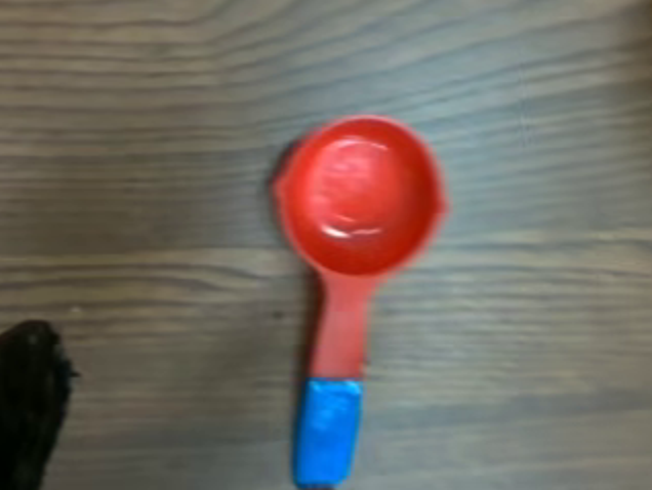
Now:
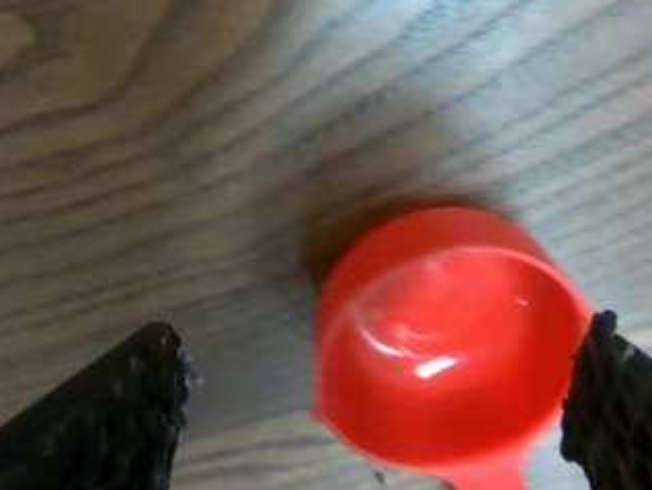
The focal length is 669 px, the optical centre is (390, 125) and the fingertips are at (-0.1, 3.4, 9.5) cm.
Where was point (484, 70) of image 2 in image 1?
[399, 62]
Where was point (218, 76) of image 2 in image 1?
[255, 26]
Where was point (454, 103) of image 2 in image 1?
[379, 75]
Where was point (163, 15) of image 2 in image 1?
out of view
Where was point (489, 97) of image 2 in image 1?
[399, 76]
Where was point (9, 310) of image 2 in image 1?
[89, 128]
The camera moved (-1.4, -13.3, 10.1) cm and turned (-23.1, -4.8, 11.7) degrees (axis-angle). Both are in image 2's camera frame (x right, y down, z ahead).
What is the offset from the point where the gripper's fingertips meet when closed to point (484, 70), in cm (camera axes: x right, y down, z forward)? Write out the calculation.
Same point in image 1: (399, 62)
Lens distortion: small
Without the rotation = (399, 62) rotated by (23.1, 4.8, -11.7) degrees = (415, -244)
Parallax in y = -244 − 70 = -314 px
Pixels from centre = -244 − 125 = -369 px
Depth = (focal length × move down − pixels from centre × move ahead) / parallax = (669 × (-13.3) − (-369) × 10.1) / (-314) = (-8897.7 − (-3726.9)) / (-314) = -5170.8 / (-314) = 16.5 cm
Right of the camera = (x − centre x) × depth / focal length = (484 − 390) × 16.5 / 669 = 2.3 cm
Down from the camera = (y − centre y) × depth / focal length = (70 − 125) × 16.5 / 669 = -1.4 cm
Offset = (right, down, depth) − fingertips = (2.3, -1.4, 16.5) − (-0.1, 3.4, 9.5) = (2.4, -4.8, 7.0) cm
Would the fingertips close on that exact spot? no
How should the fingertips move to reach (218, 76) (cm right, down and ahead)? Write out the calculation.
Same point in image 1: (255, 26)
Lens distortion: small
Without the rotation = (255, 26) rotated by (23.1, 4.8, -11.7) degrees = (248, -249)
Parallax in y = -249 − 76 = -325 px
Pixels from centre = -249 − 125 = -374 px
Depth = (focal length × move down − pixels from centre × move ahead) / parallax = (669 × (-13.3) − (-374) × 10.1) / (-325) = (-8897.7 − (-3777.4)) / (-325) = -5120.3 / (-325) = 15.8 cm
Right of the camera = (x − centre x) × depth / focal length = (218 − 390) × 15.8 / 669 = -4.1 cm
Down from the camera = (y − centre y) × depth / focal length = (76 − 125) × 15.8 / 669 = -1.2 cm
Offset = (right, down, depth) − fingertips = (-4.1, -1.2, 15.8) − (-0.1, 3.4, 9.5) = (-4.0, -4.6, 6.3) cm
Would the fingertips close on that exact spot? no
